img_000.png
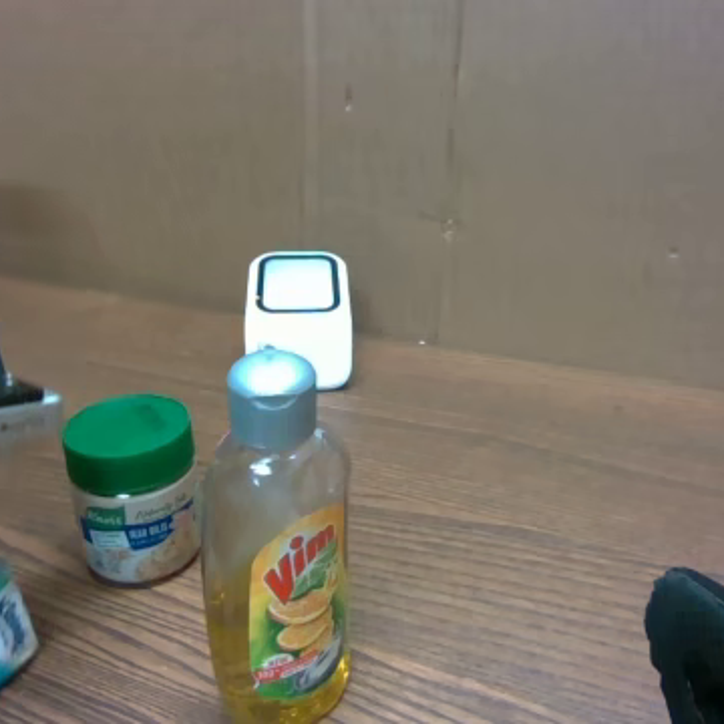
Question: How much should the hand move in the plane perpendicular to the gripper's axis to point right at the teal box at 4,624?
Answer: Jog 14.9 cm left and 15.6 cm down.

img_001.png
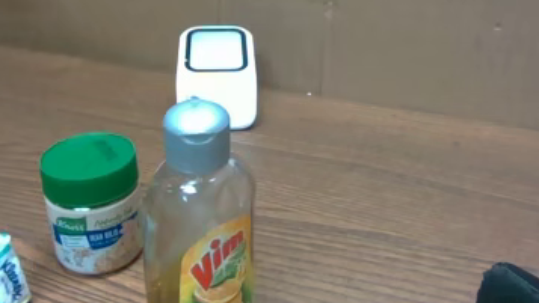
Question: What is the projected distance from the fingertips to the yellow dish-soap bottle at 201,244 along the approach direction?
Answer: 11.1 cm or so.

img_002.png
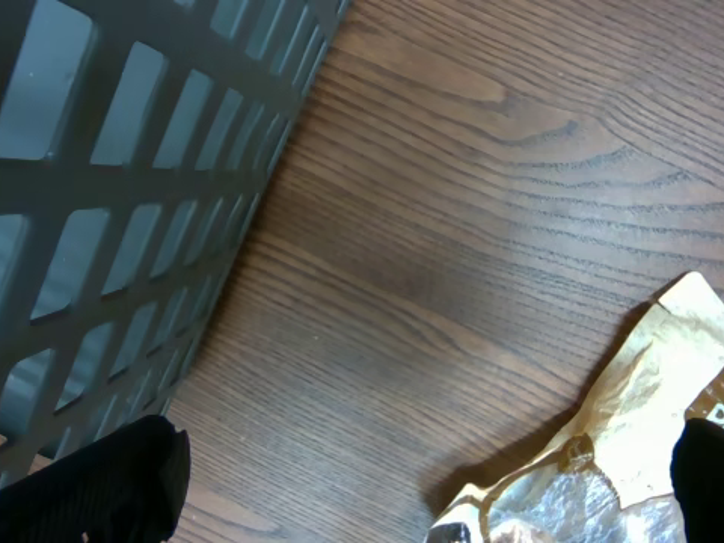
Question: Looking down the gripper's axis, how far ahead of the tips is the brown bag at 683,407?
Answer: It's 11.2 cm.

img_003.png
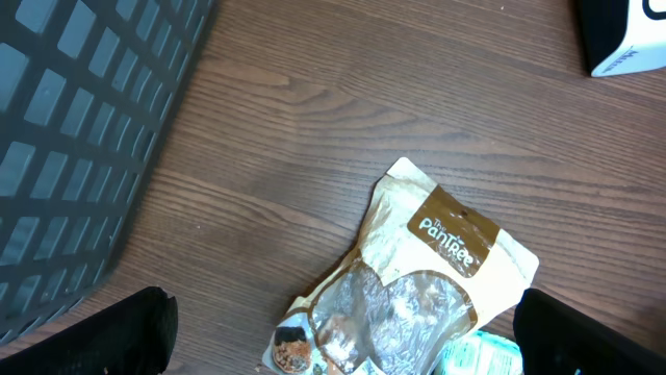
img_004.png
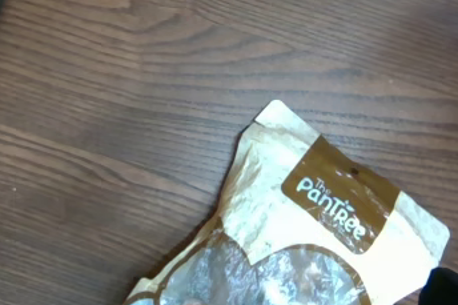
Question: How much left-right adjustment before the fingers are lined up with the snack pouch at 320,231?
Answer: My estimate is 8.8 cm right.

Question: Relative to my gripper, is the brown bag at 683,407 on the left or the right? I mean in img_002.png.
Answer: The answer is right.

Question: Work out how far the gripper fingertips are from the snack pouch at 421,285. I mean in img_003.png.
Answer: Distance is 20.9 cm.

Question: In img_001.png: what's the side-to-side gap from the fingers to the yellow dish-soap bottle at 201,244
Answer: 2.2 cm left, more or less.

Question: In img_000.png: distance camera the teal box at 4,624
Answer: It's roughly 28.7 cm from the lens.

